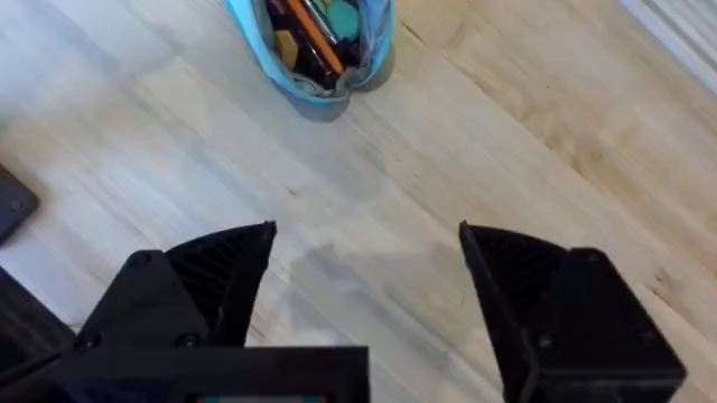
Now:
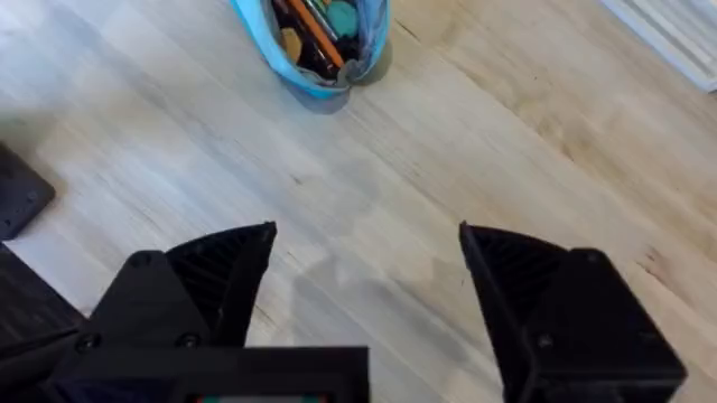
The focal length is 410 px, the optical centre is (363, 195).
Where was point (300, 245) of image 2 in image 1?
[295, 261]
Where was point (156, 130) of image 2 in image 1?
[144, 136]
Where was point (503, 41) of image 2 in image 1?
[514, 46]
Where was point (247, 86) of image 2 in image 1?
[240, 91]
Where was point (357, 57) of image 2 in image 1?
[358, 65]
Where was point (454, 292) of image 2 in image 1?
[453, 312]
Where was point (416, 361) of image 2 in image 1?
[411, 381]
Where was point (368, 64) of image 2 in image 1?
[368, 72]
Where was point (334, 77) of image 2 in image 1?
[332, 86]
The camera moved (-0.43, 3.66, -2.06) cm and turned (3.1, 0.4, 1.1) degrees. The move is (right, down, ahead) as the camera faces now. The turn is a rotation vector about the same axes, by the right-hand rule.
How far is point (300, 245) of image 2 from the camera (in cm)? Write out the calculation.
Match in image 1: (295, 261)
Lens distortion: small
Without the rotation = (295, 261) rotated by (-3.1, -0.4, -1.1) degrees = (293, 285)
Shift in y = 285 - 245 = 40 px
Pixels from centre = 285 - 195 = 90 px
Depth = (focal length × move down - pixels from centre × move ahead) / shift = (410 × 3.66 - 90 × (-2.06)) / 40 = (1500.6 - (-185.4)) / 40 = 1686 / 40 = 42.1 cm
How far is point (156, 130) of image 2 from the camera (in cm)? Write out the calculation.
Match in image 1: (144, 136)
Lens distortion: small
Without the rotation = (144, 136) rotated by (-3.1, -0.4, -1.1) degrees = (141, 163)
Shift in y = 163 - 130 = 33 px
Pixels from centre = 163 - 195 = -32 px
Depth = (focal length × move down - pixels from centre × move ahead) / shift = (410 × 3.66 - (-32) × (-2.06)) / 33 = (1500.6 - 65.92) / 33 = 1434.68 / 33 = 43.5 cm
